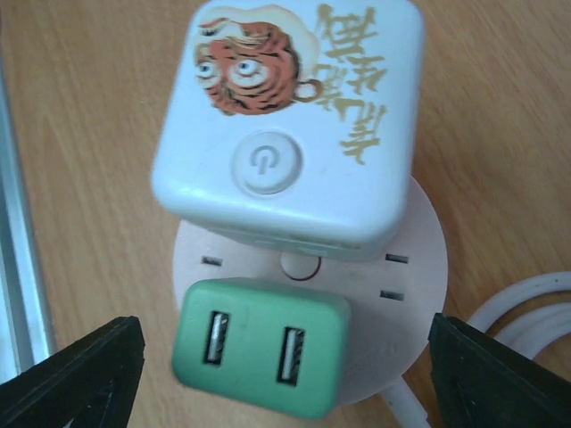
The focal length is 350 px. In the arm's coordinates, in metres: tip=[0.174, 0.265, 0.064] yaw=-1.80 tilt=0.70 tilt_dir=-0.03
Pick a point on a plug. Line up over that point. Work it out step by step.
Plug: at (262, 343)
Spot straight below the gripper: (285, 335)
Gap right in the picture ≈ -0.002 m
Gap up in the picture ≈ 0.001 m
Picture right, in the arm's axes = (cos(yaw), sin(yaw)) = (cos(-1.80), sin(-1.80)) = (-0.227, -0.974)
Picture up, in the arm's axes = (-sin(yaw), cos(yaw)) = (0.974, -0.227)
Move = gap right · picture right + gap up · picture up = -0.002 · (-0.227, -0.974) + 0.001 · (0.974, -0.227) = (0.001, 0.002) m
New position = tip + move = (0.174, 0.265) + (0.001, 0.002) = (0.175, 0.267) m
Distance to move = √(0.001² + 0.002²) = 0.002 m
Lined up already (within 0.02 m)? 0.002 < 0.02, so yes
